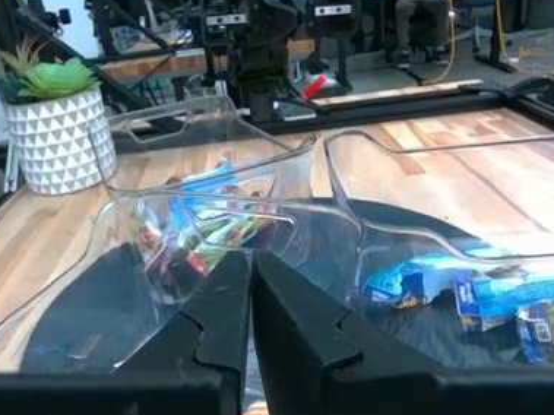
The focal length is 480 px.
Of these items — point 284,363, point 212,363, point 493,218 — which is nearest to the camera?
point 212,363

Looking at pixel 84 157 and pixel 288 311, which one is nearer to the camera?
pixel 288 311

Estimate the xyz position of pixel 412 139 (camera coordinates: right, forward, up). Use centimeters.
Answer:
(17.9, 66.7, 9.2)

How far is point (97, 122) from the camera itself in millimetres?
606

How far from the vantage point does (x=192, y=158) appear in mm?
685

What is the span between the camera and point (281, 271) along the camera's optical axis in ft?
0.31

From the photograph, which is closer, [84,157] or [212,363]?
[212,363]

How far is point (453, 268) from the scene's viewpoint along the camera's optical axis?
0.35m

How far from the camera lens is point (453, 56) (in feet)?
14.44

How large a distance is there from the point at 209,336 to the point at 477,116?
2.432 ft

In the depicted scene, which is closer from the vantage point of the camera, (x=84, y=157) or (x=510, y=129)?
(x=84, y=157)

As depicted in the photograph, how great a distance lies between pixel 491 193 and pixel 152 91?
143.9 cm

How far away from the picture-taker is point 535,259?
0.35 metres

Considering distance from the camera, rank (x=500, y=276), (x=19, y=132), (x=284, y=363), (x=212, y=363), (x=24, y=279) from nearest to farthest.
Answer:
(x=212, y=363), (x=284, y=363), (x=500, y=276), (x=24, y=279), (x=19, y=132)

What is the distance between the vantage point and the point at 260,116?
2.425 feet

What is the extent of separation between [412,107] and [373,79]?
11.456ft

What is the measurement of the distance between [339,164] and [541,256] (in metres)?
0.27

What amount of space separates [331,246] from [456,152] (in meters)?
0.41

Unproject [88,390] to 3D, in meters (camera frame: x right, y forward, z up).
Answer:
(-0.014, 0.033, -0.013)

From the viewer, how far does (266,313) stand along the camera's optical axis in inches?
3.53

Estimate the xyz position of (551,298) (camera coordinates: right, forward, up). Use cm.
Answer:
(16.6, 31.7, -5.6)

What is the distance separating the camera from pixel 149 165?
2.218ft

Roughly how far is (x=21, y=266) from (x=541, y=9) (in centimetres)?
538.8
